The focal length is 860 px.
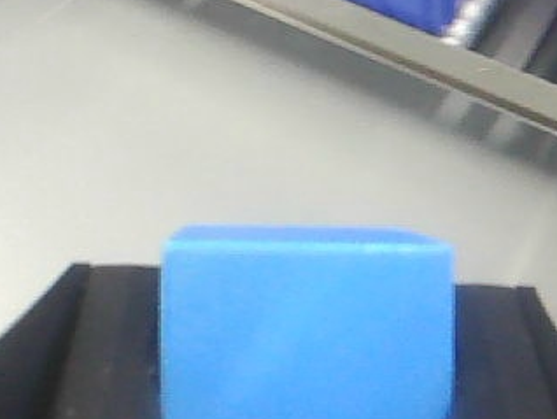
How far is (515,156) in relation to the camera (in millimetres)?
1328

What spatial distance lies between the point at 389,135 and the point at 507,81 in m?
0.238

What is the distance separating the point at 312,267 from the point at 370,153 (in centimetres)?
123.3

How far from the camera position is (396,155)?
1330 millimetres

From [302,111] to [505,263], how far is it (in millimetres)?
396

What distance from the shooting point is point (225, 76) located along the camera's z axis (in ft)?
4.644

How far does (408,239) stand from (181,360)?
34 mm

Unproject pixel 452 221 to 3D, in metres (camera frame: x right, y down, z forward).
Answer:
(0.254, 0.018, 1.262)

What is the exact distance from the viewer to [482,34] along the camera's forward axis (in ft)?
4.095

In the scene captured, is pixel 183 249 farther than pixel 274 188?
No

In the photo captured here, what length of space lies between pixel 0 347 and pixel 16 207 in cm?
121.4

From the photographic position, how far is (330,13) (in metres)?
1.247

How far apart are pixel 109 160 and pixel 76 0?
0.365 metres

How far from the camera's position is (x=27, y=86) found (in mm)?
1401

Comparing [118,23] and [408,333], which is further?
[118,23]

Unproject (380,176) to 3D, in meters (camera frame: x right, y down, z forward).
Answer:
(0.155, -0.051, 1.306)

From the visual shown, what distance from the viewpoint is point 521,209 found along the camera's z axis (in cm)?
127.4

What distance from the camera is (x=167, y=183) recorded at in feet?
4.263

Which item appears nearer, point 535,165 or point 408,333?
point 408,333

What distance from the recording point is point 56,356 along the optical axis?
10.3 cm

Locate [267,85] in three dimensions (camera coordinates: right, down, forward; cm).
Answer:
(-1.9, -20.5, 140.6)
